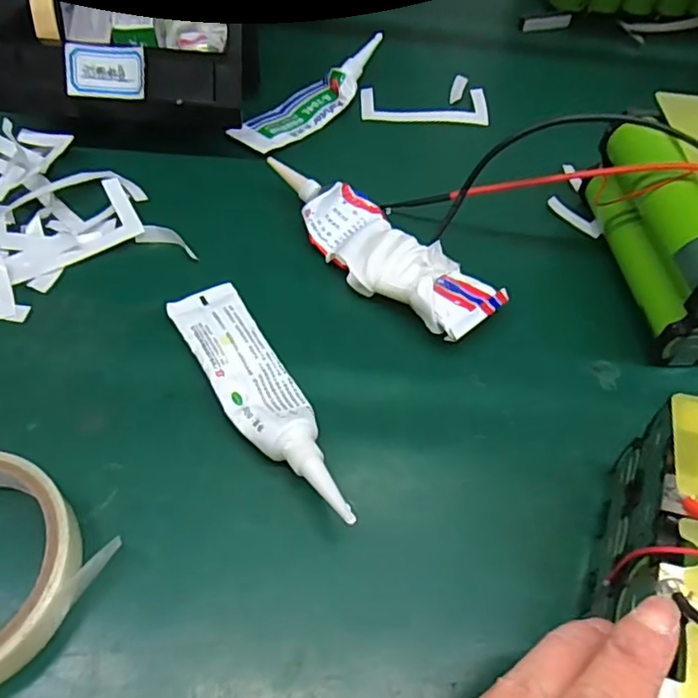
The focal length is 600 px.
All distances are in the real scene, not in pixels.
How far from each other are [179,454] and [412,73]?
14.76 inches

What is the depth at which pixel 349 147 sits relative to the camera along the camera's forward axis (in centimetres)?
43.7

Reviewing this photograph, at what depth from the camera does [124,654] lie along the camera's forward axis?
0.231 meters

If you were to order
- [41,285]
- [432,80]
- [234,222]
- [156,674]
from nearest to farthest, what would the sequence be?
[156,674], [41,285], [234,222], [432,80]

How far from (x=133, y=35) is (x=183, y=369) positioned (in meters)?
0.236

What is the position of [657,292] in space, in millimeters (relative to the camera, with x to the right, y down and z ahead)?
(170, -31, 329)

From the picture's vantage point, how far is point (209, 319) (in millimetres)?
318

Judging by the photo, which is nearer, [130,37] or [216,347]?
[216,347]

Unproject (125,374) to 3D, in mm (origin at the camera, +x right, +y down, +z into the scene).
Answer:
(-114, 13, 304)

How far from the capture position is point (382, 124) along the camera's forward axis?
45.6cm

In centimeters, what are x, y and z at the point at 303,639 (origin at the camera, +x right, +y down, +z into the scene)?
(-1.8, 11.6, 23.9)

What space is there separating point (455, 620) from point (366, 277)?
0.584 ft

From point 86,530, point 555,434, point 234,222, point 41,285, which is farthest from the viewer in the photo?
point 234,222

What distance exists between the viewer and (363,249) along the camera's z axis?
0.341 meters

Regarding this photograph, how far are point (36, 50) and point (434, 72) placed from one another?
29.4 centimetres

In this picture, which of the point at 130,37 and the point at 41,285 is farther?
the point at 130,37

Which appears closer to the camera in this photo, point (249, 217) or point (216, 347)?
point (216, 347)

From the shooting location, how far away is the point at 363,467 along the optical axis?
0.931 feet

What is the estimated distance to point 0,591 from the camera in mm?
246

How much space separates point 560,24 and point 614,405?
16.02 inches

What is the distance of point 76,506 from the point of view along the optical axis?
0.262m

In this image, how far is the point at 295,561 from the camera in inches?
10.06

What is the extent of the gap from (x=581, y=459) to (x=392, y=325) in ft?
0.392
